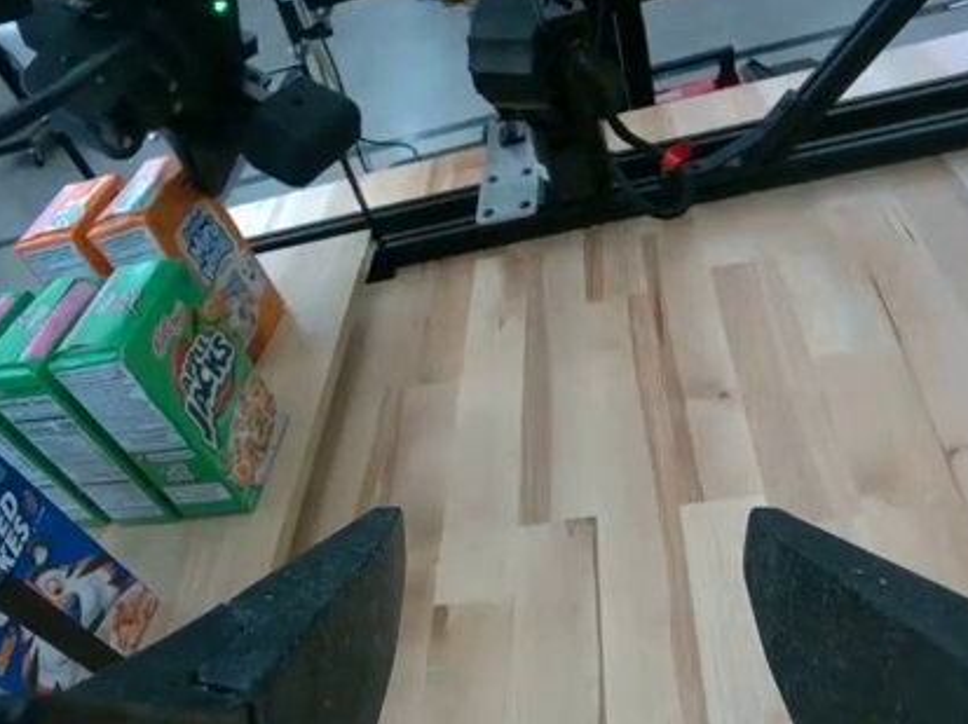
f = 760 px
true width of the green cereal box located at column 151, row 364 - 3 inches
